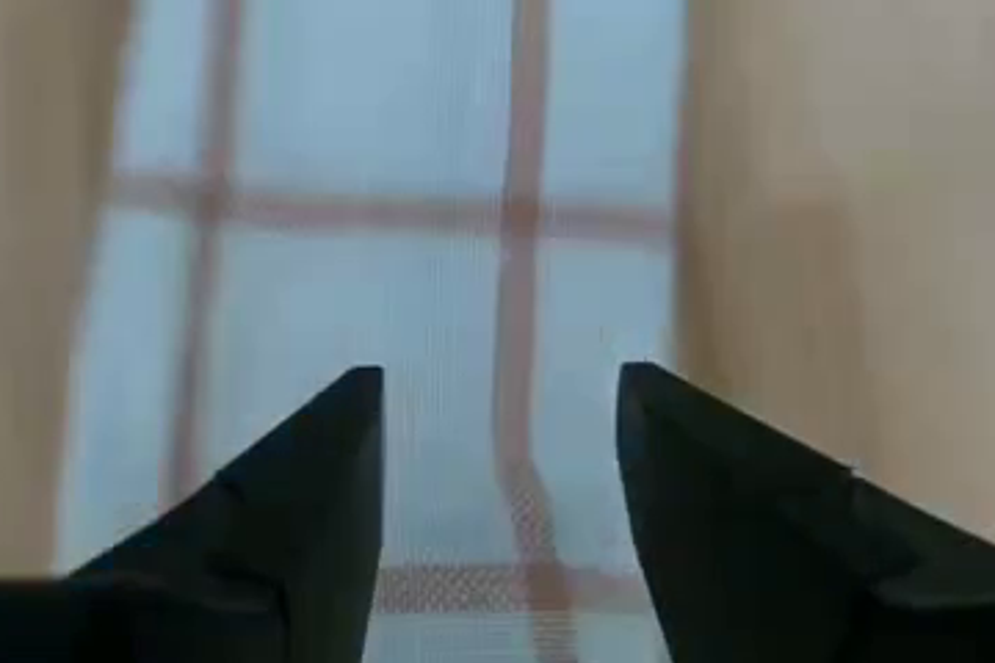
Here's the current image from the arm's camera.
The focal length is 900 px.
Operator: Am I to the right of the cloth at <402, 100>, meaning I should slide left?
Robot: yes
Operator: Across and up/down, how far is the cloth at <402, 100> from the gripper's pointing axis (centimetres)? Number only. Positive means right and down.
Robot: (-1.6, -2.4)
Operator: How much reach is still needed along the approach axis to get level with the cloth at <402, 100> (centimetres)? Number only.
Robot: 7.8
